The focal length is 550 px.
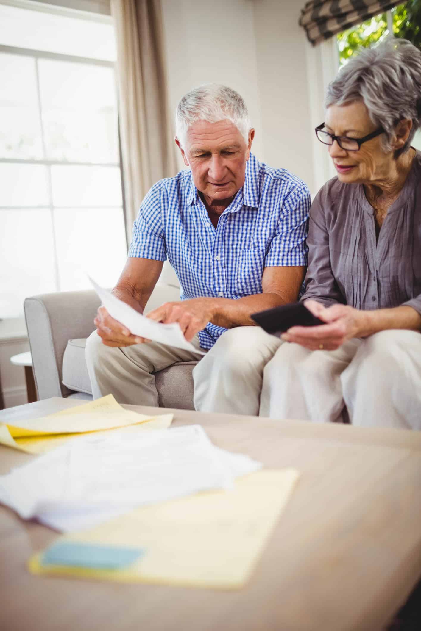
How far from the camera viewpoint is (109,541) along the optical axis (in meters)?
0.48

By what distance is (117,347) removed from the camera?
157cm

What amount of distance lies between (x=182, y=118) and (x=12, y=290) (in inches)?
82.5

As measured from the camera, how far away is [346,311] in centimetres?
110

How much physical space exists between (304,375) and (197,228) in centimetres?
69

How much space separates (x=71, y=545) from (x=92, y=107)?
3.58 metres

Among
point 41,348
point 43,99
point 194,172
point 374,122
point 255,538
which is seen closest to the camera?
point 255,538

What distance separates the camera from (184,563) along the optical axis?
45cm

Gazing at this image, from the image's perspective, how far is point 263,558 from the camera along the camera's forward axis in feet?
1.50

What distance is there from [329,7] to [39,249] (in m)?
2.33

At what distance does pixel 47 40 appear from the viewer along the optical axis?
341 centimetres

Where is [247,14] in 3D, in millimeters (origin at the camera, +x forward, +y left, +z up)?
(4074, -272, 2228)

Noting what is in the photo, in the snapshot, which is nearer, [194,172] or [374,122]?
[374,122]

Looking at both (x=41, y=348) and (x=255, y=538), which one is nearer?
(x=255, y=538)

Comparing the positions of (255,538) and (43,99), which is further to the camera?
(43,99)

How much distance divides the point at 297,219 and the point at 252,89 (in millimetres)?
2856

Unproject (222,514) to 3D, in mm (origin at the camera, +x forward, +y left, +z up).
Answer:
(529, -11, -191)

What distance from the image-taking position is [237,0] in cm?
402

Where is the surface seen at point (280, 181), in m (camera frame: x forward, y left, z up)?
(1.67, -0.21, 0.40)

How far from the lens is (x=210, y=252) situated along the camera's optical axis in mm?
1691

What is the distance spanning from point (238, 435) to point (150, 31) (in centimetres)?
343

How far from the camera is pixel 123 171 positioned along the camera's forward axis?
11.8ft

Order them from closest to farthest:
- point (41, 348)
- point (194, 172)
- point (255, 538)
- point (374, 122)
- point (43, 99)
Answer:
point (255, 538) < point (374, 122) < point (194, 172) < point (41, 348) < point (43, 99)
